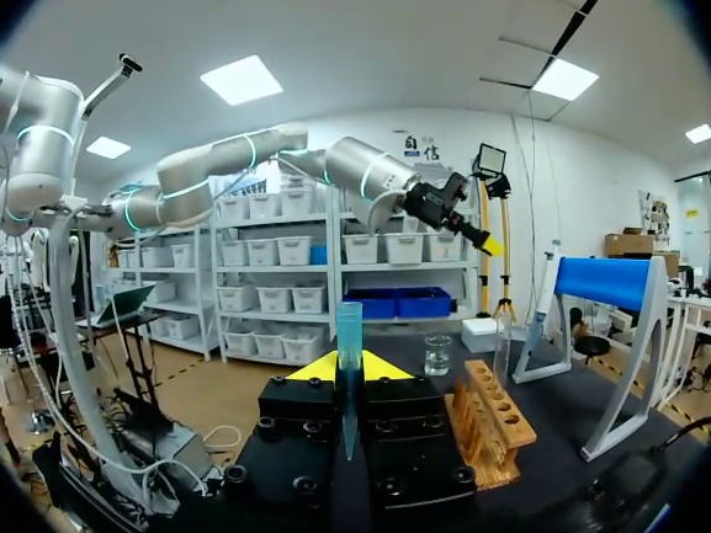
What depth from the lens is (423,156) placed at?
95.21 inches

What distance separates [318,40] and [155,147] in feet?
9.103

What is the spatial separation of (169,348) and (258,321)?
126.7 centimetres

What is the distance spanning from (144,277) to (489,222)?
431.6cm

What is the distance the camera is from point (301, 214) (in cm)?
211.0

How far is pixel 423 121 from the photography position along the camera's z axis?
239.6cm

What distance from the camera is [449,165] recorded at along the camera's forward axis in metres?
2.387

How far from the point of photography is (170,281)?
266.0 cm

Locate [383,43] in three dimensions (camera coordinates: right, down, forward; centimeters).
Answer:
(22.7, -170.7, 144.2)

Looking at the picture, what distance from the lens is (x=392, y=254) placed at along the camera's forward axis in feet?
6.365

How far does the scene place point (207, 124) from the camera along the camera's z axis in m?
2.394

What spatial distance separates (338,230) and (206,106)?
2002 millimetres

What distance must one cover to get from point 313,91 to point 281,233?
1481 millimetres

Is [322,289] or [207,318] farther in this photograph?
[207,318]

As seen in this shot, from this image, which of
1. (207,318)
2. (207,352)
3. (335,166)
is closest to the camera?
(335,166)

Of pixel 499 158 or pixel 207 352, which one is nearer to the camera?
pixel 499 158

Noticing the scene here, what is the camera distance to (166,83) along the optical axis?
4.720 feet

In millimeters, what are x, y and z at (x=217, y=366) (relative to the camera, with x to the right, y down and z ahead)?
(-1337, 981, 2145)

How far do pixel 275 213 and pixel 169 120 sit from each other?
6.172 feet

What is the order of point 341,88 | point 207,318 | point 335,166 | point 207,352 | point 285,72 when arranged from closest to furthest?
point 335,166, point 285,72, point 341,88, point 207,352, point 207,318

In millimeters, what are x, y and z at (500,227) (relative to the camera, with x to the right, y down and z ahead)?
(1471, -390, 2318)

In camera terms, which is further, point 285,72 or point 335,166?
point 285,72

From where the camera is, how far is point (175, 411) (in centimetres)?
128.5
